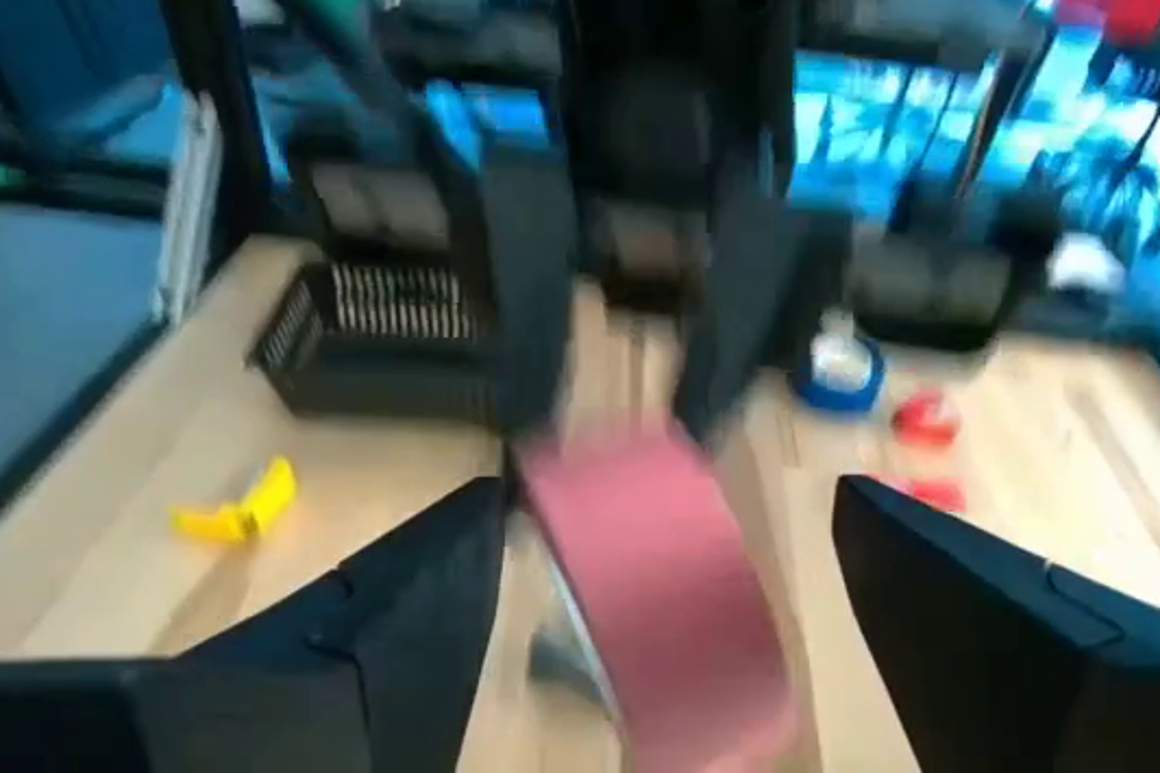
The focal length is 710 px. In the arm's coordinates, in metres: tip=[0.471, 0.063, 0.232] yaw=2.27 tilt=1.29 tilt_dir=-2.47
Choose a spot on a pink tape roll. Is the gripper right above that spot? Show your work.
Pink tape roll: pixel (640, 532)
Going straight down, the gripper lands at: (683, 501)
Gap right in the picture ≈ -0.008 m
Gap up in the picture ≈ -0.008 m
Picture right, in the arm's axes = (cos(yaw), sin(yaw)) = (cos(2.27), sin(2.27)) = (-0.644, 0.765)
Picture up, in the arm's axes = (-sin(yaw), cos(yaw)) = (-0.765, -0.644)
Move = gap right · picture right + gap up · picture up = -0.008 · (-0.644, 0.765) + (-0.008) · (-0.765, -0.644) = (0.011, -0.001) m
New position = tip + move = (0.471, 0.063) + (0.011, -0.001) = (0.482, 0.062) m
Distance to move = √(0.011² + (-0.001)²) = 0.011 m
Lined up (within 0.02 m)? 0.011 < 0.02, so yes
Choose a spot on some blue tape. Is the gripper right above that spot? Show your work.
Blue tape: pixel (841, 401)
Going straight down, the gripper lands at: (683, 501)
Gap right in the picture ≈ 0.160 m
Gap up in the picture ≈ 0.296 m
Picture right, in the arm's axes = (cos(yaw), sin(yaw)) = (cos(2.27), sin(2.27)) = (-0.644, 0.765)
Picture up, in the arm's axes = (-sin(yaw), cos(yaw)) = (-0.765, -0.644)
Move = gap right · picture right + gap up · picture up = 0.160 · (-0.644, 0.765) + 0.296 · (-0.765, -0.644) = (-0.329, -0.068) m
New position = tip + move = (0.471, 0.063) + (-0.329, -0.068) = (0.142, -0.005) m
Distance to move = √((-0.329)² + (-0.068)²) = 0.336 m
Lined up (within 0.02 m)? 0.336 ≥ 0.02, so no
